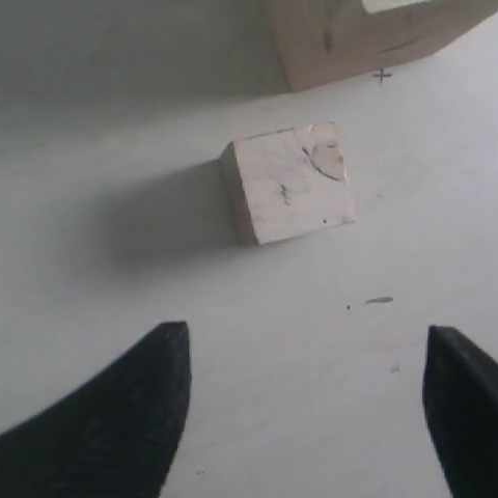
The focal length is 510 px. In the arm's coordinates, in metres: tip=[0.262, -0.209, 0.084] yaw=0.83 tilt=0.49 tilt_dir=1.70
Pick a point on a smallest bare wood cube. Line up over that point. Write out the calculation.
Smallest bare wood cube: at (285, 176)
Going straight down, the gripper lands at: (235, 303)
Gap right in the picture: about 0.011 m
Gap up in the picture: about 0.050 m
Picture right, in the arm's axes = (cos(yaw), sin(yaw)) = (cos(0.83), sin(0.83)) = (0.675, 0.738)
Picture up, in the arm's axes = (-sin(yaw), cos(yaw)) = (-0.738, 0.675)
Move = gap right * picture right + gap up * picture up = 0.011 * (0.675, 0.738) + 0.050 * (-0.738, 0.675) = (-0.029, 0.042) m
New position = tip + move = (0.262, -0.209) + (-0.029, 0.042) = (0.233, -0.167) m
Length of the move = sqrt((-0.029)^2 + 0.042^2) = 0.051 m
Already lined up (within 0.02 m)? 0.051 >= 0.02, so no
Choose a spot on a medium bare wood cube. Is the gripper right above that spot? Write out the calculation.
Medium bare wood cube: at (329, 40)
Going straight down, the gripper lands at: (235, 303)
Gap right in the picture: about 0.024 m
Gap up in the picture: about 0.095 m
Picture right, in the arm's axes = (cos(yaw), sin(yaw)) = (cos(0.83), sin(0.83)) = (0.675, 0.738)
Picture up, in the arm's axes = (-sin(yaw), cos(yaw)) = (-0.738, 0.675)
Move = gap right * picture right + gap up * picture up = 0.024 * (0.675, 0.738) + 0.095 * (-0.738, 0.675) = (-0.054, 0.082) m
New position = tip + move = (0.262, -0.209) + (-0.054, 0.082) = (0.208, -0.127) m
Length of the move = sqrt((-0.054)^2 + 0.082^2) = 0.098 m
Lined up (within 0.02 m)? 0.098 >= 0.02, so no
